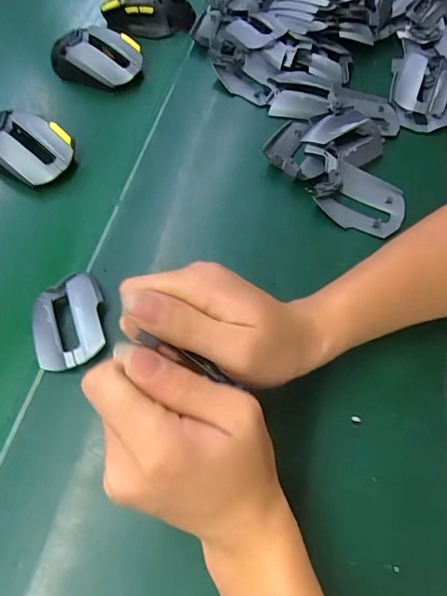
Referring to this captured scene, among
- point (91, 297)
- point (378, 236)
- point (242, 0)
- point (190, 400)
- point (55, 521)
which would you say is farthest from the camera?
point (242, 0)

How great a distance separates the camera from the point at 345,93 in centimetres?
45.2

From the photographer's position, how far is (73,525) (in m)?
0.270

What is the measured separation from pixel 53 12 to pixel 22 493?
1394mm

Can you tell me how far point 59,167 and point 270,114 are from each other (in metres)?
0.222

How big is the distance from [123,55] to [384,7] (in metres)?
0.317

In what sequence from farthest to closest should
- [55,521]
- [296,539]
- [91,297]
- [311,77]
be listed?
1. [311,77]
2. [91,297]
3. [55,521]
4. [296,539]

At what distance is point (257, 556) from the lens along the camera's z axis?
0.664 feet

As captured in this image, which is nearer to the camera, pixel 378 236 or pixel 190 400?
pixel 190 400

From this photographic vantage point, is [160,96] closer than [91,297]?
No

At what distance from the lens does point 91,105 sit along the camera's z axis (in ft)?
1.596

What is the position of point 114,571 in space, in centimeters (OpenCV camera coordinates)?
(-6.7, 16.7, 26.0)

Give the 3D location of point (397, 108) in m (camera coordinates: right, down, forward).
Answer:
(0.185, -0.201, 0.452)

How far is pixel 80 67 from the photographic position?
464 millimetres

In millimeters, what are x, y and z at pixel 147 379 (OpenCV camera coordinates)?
(-34, 36, 188)

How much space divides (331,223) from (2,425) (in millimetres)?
343

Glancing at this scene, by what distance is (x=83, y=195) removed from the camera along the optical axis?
0.439 m

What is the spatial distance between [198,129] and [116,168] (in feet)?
0.317

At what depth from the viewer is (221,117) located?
17.72 inches

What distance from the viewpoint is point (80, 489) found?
0.279 m

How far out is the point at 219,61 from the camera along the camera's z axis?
0.462 meters

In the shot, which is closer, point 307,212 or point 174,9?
point 307,212

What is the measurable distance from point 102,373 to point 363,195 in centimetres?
30.8
